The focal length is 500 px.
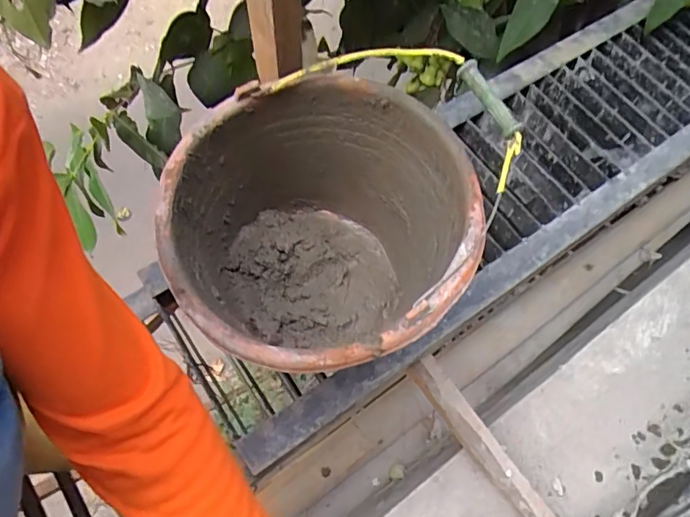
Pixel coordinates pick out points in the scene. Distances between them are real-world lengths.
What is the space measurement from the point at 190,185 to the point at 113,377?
0.618 ft

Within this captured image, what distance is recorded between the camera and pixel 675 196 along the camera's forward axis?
105.0 centimetres

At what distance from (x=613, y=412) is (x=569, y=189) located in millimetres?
321

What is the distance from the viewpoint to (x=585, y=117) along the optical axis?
77.0 centimetres

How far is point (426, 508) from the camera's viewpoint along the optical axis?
2.077 ft

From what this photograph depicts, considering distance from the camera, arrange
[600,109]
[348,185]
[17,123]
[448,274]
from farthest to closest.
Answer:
[600,109]
[348,185]
[448,274]
[17,123]

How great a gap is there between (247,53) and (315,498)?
34.35 inches

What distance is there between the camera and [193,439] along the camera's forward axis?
1.224ft

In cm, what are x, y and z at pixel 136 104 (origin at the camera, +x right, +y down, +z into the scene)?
(-47.0, -34.6, 112.1)

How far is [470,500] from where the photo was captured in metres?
0.640

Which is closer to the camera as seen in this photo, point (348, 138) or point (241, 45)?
point (348, 138)

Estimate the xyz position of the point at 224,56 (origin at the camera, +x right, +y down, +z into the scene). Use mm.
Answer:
(-262, -438, 1079)

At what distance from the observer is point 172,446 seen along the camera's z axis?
1.193ft

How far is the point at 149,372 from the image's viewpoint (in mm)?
341

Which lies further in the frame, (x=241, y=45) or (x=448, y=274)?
(x=241, y=45)

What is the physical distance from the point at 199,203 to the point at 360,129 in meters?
0.182

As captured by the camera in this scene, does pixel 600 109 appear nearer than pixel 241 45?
Yes

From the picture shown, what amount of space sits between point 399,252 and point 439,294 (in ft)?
0.622

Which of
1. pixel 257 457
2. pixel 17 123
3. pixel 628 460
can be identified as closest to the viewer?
pixel 17 123

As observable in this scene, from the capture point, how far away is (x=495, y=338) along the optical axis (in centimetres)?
85.7

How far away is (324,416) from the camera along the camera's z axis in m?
0.531

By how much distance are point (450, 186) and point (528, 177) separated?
0.942ft

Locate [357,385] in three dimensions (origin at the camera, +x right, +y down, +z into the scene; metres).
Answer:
(0.013, 0.138, 0.545)
